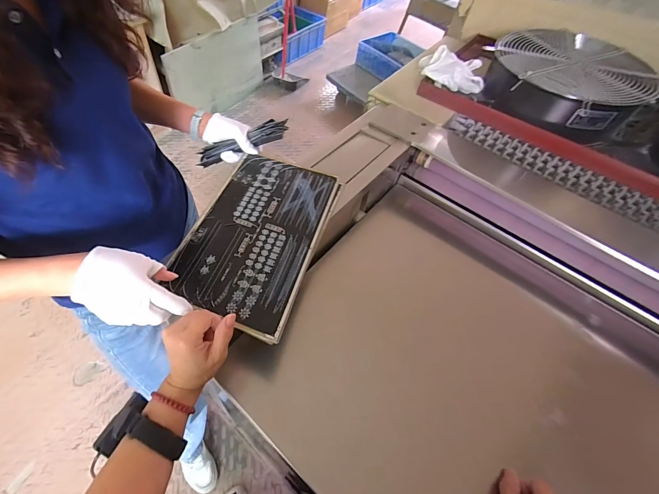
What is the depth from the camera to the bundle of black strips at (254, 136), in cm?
70.4
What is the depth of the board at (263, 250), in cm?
56.6
